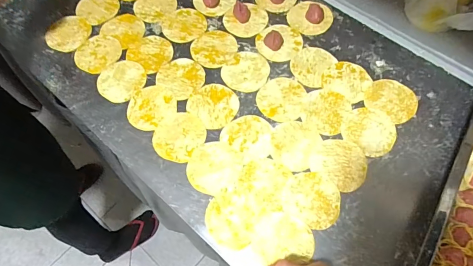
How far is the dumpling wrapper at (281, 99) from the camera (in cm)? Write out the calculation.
Edge pixels: (255, 99), (305, 99)
Real span ≈ 8.4 cm
Span in the image = 305 - 255 = 50 px
Focal length ≈ 340 px
Depth = focal length · real span / span in the image = 340 · 8.4 / 50 = 57.1 cm
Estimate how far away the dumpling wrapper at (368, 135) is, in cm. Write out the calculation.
Edge pixels: (340, 133), (397, 133)
Real span ≈ 9.1 cm
Span in the image = 397 - 340 = 57 px
Depth = focal length · real span / span in the image = 340 · 9.1 / 57 = 54.3 cm
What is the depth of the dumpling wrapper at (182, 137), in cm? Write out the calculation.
Edge pixels: (152, 137), (206, 137)
Real span ≈ 8.7 cm
Span in the image = 206 - 152 = 54 px
Depth = focal length · real span / span in the image = 340 · 8.7 / 54 = 54.8 cm
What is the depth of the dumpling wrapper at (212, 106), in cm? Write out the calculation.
Edge pixels: (194, 91), (229, 122)
Real span ≈ 7.8 cm
Span in the image = √((229 - 194)² + (122 - 91)²) = 47 px
Depth = focal length · real span / span in the image = 340 · 7.8 / 47 = 56.4 cm
